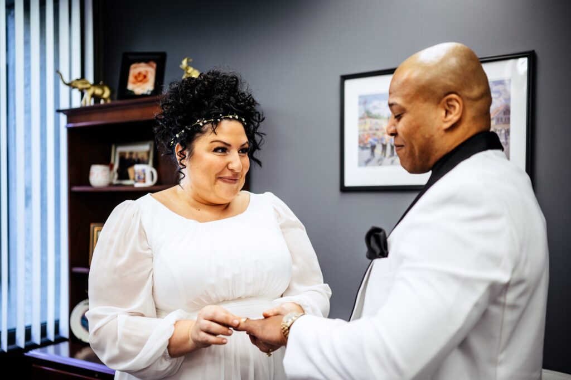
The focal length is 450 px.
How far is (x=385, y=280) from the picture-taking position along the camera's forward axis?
946mm

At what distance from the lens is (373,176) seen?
7.47 ft

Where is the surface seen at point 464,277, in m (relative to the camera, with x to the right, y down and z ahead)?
(0.31, 0.15, 0.79)

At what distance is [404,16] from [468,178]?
1.62 meters

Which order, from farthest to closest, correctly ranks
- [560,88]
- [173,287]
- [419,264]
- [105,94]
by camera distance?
[105,94]
[560,88]
[173,287]
[419,264]

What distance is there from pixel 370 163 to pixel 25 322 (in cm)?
232

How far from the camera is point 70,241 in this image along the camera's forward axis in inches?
107

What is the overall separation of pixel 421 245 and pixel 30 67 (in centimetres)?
284

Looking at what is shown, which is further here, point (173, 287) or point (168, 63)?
point (168, 63)

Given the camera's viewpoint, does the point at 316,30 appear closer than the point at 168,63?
Yes

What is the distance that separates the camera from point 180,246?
1381mm

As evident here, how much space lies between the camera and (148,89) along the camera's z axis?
9.04 ft

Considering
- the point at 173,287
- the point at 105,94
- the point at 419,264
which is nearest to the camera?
the point at 419,264

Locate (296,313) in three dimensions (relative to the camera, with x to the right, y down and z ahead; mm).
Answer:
(26, 292, 1054)

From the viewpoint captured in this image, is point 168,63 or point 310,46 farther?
point 168,63

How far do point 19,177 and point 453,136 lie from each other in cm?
264

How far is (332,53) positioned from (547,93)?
104 centimetres

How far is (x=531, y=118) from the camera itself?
1.92m

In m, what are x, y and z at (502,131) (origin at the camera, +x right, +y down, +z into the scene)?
(0.96, -0.26, 1.98)

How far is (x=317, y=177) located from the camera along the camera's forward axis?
7.97 feet

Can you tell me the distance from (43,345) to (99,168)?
3.91ft

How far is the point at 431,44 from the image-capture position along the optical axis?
2.14 metres

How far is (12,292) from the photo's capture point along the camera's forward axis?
269 centimetres
